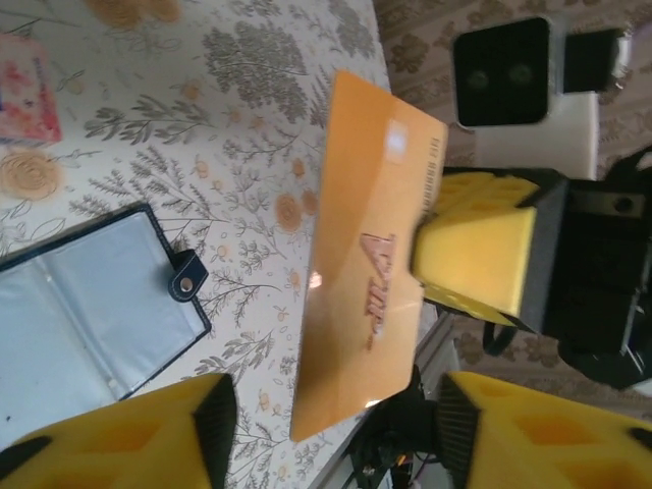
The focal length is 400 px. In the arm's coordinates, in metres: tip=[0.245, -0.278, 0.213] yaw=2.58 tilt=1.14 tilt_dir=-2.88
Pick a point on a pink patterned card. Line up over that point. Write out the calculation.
Pink patterned card: at (25, 87)
Where the gripper would land: (315, 389)
Gap right in the picture ≈ -0.029 m
Gap up in the picture ≈ 0.139 m
Picture right, in the arm's axes = (cos(yaw), sin(yaw)) = (cos(2.58), sin(2.58)) = (-0.846, 0.533)
Picture up, in the arm's axes = (-sin(yaw), cos(yaw)) = (-0.533, -0.846)
Move = gap right × picture right + gap up × picture up = -0.029 × (-0.846, 0.533) + 0.139 × (-0.533, -0.846) = (-0.050, -0.133) m
New position = tip + move = (0.245, -0.278) + (-0.050, -0.133) = (0.195, -0.411) m
Length of the move = √((-0.050)² + (-0.133)²) = 0.142 m
Lined up already (within 0.02 m)? 0.142 ≥ 0.02, so no
